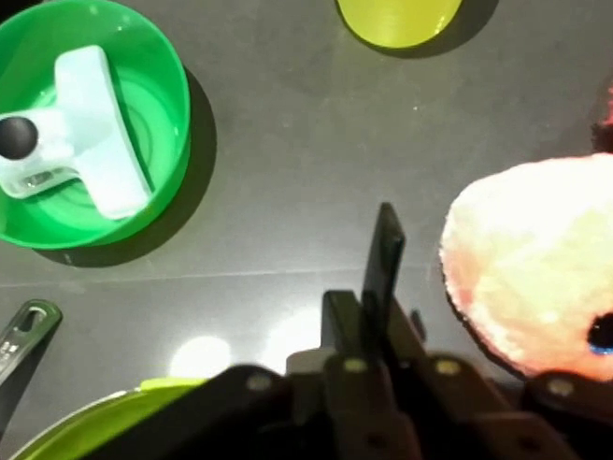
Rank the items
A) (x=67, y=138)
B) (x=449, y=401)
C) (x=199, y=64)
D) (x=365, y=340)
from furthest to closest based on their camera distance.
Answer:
(x=199, y=64), (x=67, y=138), (x=365, y=340), (x=449, y=401)

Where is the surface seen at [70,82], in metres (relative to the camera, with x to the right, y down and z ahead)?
(-0.117, -0.073, 0.334)

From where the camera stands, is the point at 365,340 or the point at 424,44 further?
the point at 424,44

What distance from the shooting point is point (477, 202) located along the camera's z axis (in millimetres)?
276

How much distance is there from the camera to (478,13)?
1.144ft

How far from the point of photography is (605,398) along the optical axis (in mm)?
121

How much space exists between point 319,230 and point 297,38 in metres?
0.101

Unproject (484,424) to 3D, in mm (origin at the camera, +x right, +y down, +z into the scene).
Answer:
(26, 29, 104)

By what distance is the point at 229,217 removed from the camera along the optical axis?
33.9 cm

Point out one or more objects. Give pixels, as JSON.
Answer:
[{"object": "black utensil", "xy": [382, 261]}]

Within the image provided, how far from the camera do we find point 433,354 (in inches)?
5.31

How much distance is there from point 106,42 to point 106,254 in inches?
4.16

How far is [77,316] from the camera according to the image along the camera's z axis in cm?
33.6

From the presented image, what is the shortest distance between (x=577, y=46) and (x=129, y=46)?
212mm

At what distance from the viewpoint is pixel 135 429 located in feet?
0.339

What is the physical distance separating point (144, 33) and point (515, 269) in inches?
7.77

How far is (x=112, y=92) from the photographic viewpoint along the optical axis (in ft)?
1.104

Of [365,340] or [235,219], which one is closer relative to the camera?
[365,340]
